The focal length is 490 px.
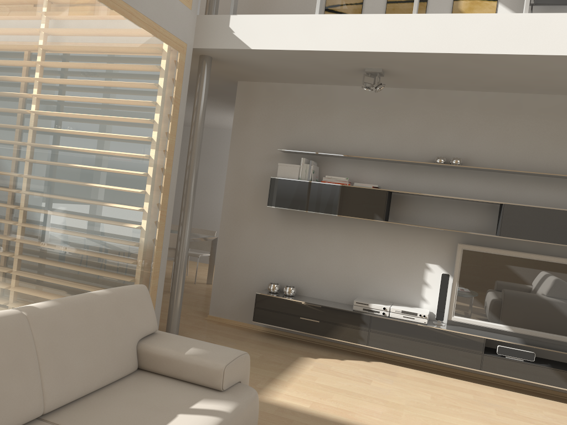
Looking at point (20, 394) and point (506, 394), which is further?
point (506, 394)

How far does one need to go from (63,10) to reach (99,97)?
1.95 ft

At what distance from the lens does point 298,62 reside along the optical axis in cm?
448

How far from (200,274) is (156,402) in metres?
6.28

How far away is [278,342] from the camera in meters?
4.99

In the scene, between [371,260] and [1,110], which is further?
[371,260]

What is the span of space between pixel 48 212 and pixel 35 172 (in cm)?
27

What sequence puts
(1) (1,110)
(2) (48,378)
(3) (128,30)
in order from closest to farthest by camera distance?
(2) (48,378)
(1) (1,110)
(3) (128,30)

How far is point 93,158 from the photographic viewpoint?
11.2ft

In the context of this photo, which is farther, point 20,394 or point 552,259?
point 552,259

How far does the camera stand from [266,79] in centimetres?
526

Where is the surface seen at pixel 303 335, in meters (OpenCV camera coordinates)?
(0.21, 1.30, 5.19)

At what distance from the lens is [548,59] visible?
3.59 meters

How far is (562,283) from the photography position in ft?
14.2

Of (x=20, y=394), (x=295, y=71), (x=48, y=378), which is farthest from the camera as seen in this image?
(x=295, y=71)

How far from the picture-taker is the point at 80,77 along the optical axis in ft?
10.6

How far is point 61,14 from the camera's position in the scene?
3009 mm

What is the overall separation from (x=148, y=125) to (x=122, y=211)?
2.39 ft

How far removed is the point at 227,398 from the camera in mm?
2430

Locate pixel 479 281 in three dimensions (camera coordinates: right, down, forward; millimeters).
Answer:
(1819, 641, 4562)

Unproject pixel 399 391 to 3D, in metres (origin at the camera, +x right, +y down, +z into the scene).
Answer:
(0.95, 1.47, 4.02)

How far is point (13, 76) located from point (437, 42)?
9.58 ft

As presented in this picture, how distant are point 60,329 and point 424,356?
3.36 metres
